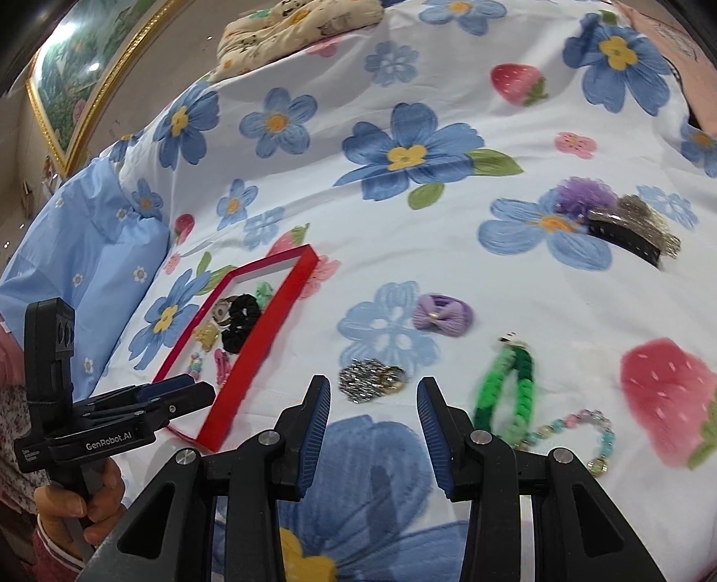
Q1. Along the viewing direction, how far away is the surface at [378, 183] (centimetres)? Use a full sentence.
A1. The surface at [378, 183] is at a depth of 46 cm.

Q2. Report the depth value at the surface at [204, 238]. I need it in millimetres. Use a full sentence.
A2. The range from the camera to the surface at [204, 238] is 675 mm.

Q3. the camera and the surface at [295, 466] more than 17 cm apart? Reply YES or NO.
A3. NO

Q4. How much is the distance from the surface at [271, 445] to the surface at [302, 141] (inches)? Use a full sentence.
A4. From the surface at [271, 445] to the surface at [302, 141] it is 24 in.

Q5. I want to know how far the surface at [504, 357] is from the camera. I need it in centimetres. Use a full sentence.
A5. Along the camera's viewing axis, the surface at [504, 357] is 18 cm out.

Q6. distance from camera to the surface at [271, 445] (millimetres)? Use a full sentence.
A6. From the lens, the surface at [271, 445] is about 72 mm away.

